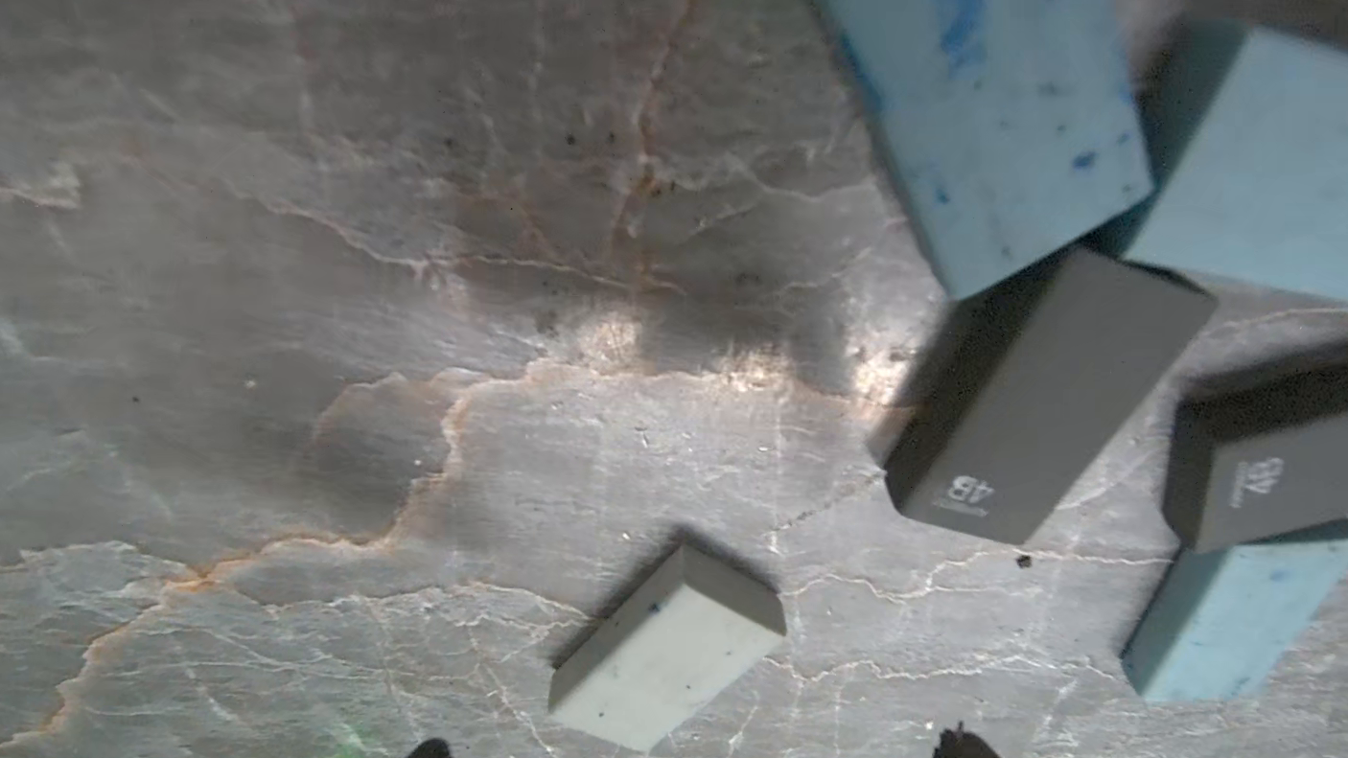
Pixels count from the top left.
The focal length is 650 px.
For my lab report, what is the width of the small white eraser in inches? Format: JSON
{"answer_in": 1.0}
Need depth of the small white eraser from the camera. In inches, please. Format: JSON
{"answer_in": 4.5}
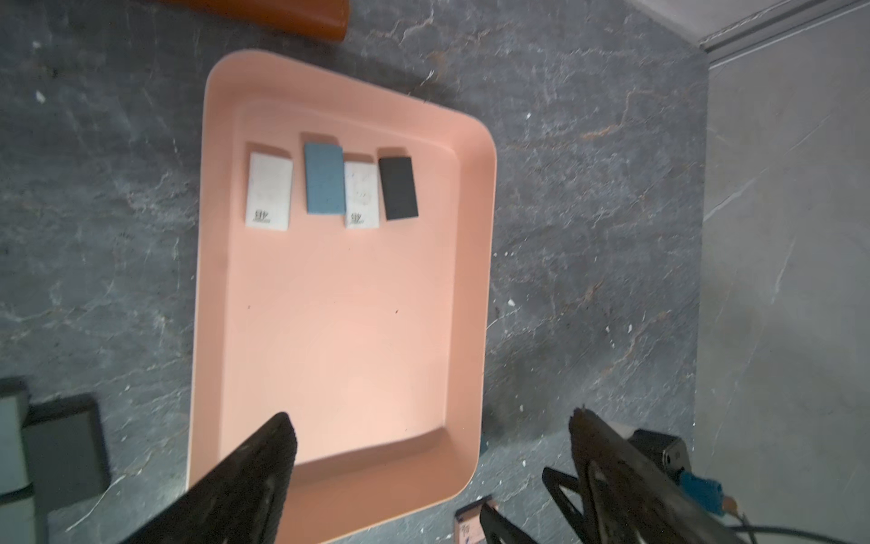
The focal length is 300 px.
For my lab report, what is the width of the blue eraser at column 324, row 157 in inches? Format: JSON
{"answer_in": 0.9}
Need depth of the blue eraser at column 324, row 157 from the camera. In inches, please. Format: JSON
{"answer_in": 8.1}
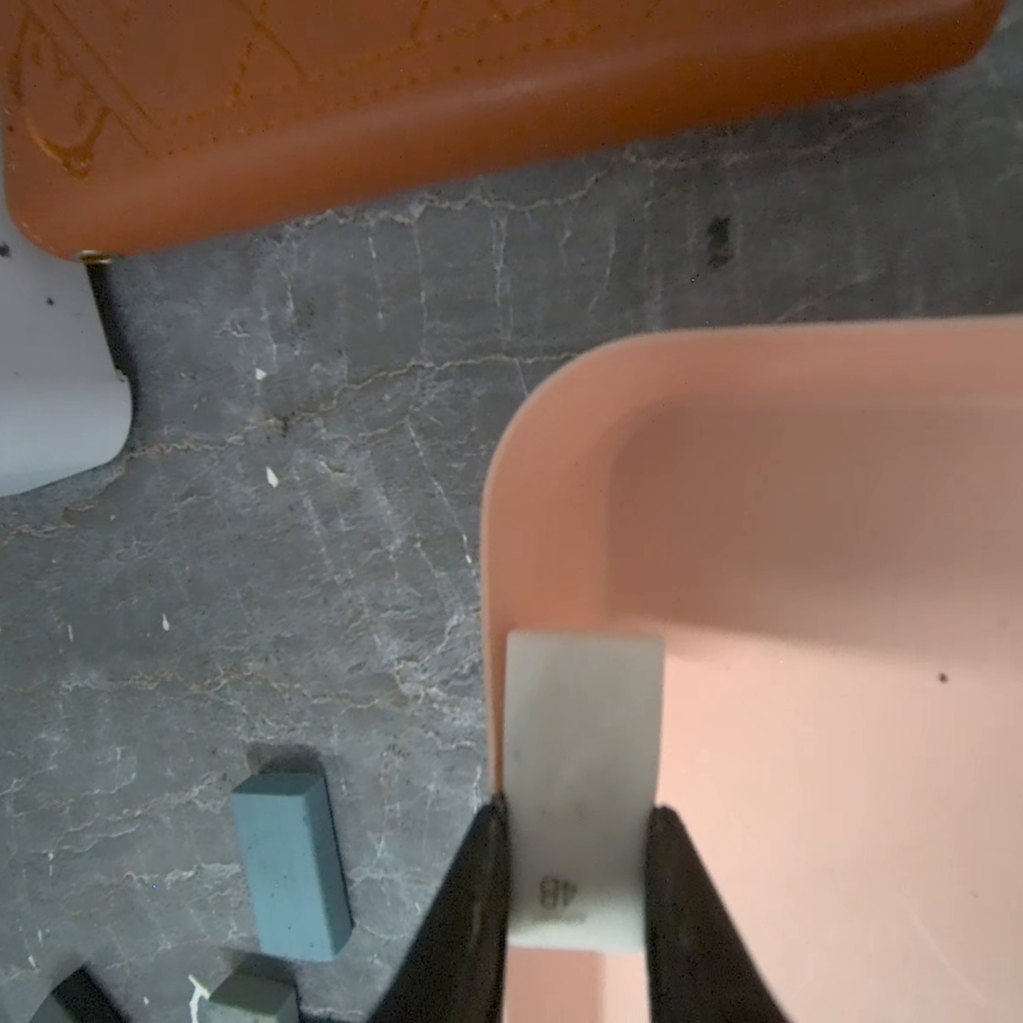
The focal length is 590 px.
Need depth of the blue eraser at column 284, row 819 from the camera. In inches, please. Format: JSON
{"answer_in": 6.1}
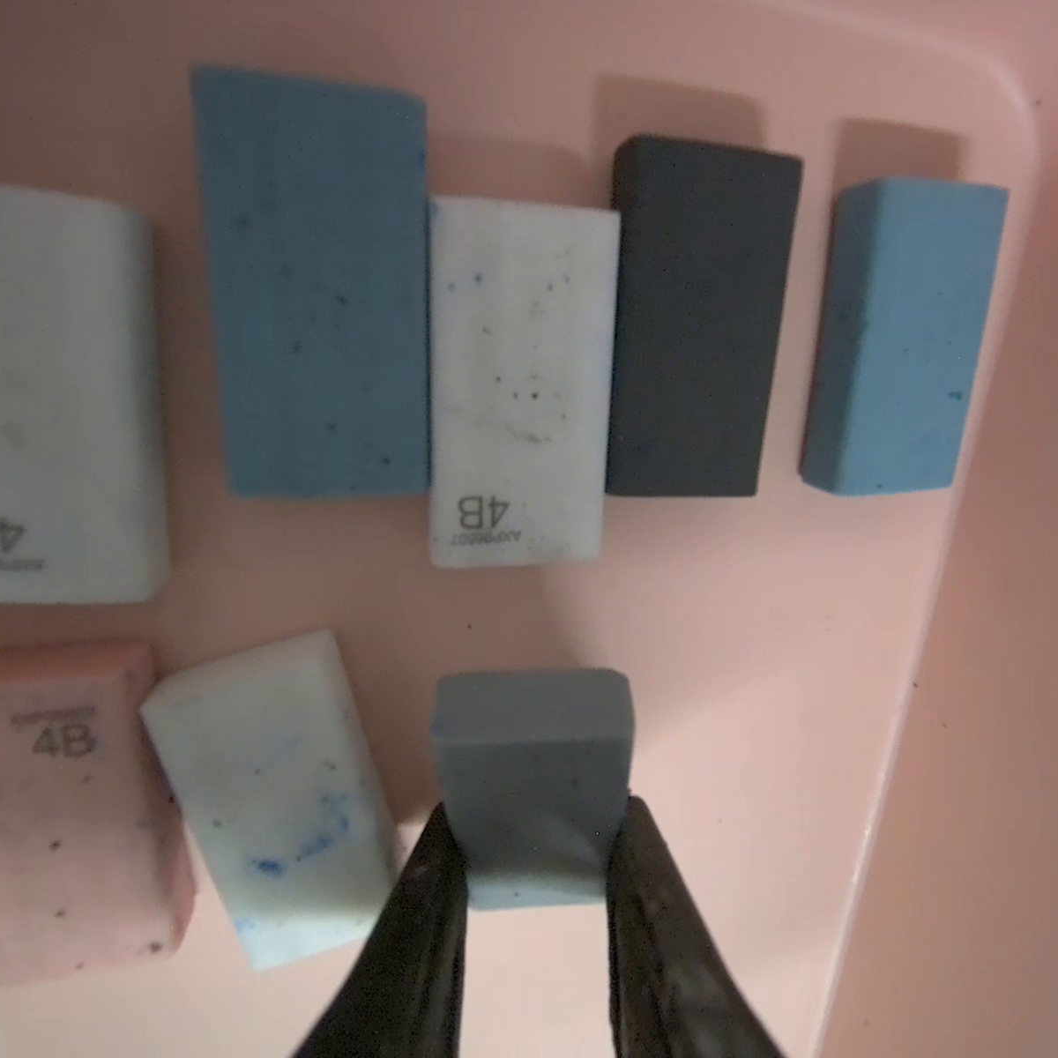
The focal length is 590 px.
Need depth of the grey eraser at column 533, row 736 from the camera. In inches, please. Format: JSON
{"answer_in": 2.9}
